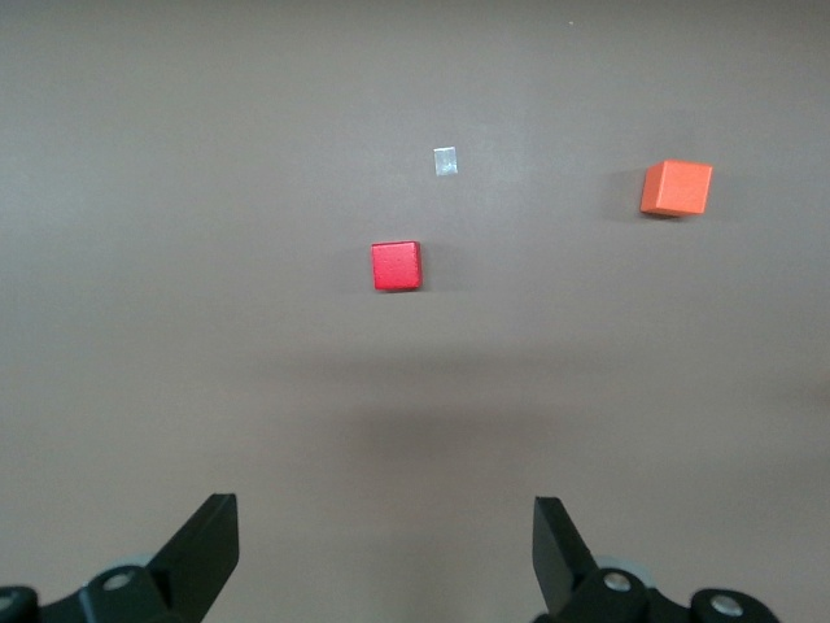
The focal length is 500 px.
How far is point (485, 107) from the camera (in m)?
0.55
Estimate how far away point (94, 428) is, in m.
0.64
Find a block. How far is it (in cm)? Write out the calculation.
Location: (676, 191)
Edges: (673, 216), (680, 161)
Size in pixels = √((680 - 673)² + (216 - 161)²) = 55 px
True size ≈ 5.4 cm
Depth = focal length · true size / size in pixels = 500 · 5.4 / 55 = 49.1 cm
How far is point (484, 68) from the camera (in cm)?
54.6
